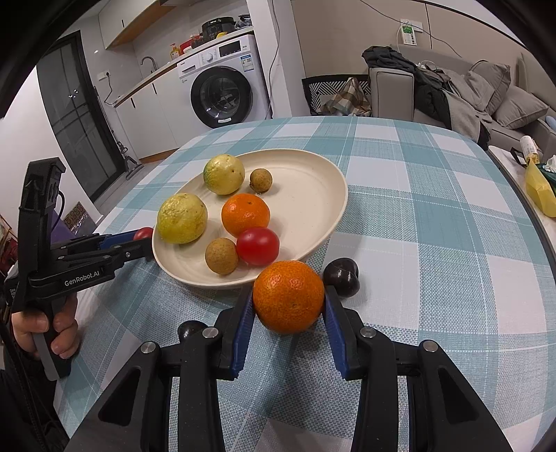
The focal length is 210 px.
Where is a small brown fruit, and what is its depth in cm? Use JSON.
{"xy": [221, 256], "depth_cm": 15.0}
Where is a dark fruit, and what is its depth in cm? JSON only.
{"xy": [340, 273], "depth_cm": 12.9}
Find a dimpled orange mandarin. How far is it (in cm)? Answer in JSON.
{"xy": [288, 291], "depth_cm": 10.1}
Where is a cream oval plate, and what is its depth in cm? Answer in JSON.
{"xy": [305, 198], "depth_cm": 21.5}
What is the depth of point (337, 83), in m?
1.746
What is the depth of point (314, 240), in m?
0.170
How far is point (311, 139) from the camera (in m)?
0.345
